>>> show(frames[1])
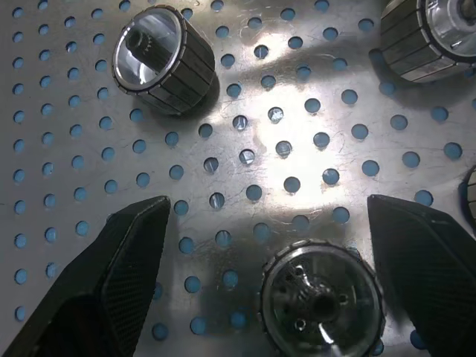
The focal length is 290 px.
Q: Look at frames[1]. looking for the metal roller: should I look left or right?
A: Left.
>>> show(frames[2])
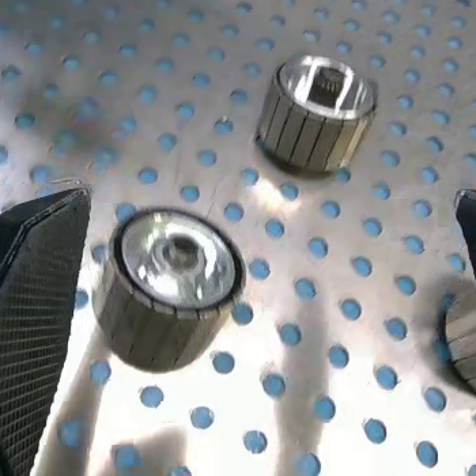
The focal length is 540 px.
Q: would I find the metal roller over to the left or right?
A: Right.
